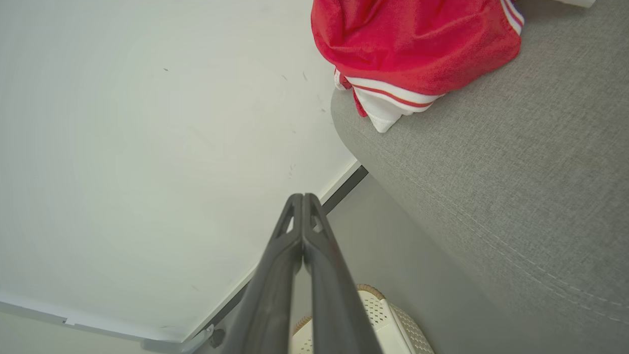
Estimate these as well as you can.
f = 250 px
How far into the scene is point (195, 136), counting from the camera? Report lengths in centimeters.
61.8 cm

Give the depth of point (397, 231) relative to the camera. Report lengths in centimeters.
62.6 cm

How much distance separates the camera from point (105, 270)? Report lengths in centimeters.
76.3 cm

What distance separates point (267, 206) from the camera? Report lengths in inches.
30.3 in

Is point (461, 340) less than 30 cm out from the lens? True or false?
false

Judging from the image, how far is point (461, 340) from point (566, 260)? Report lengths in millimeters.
383 mm

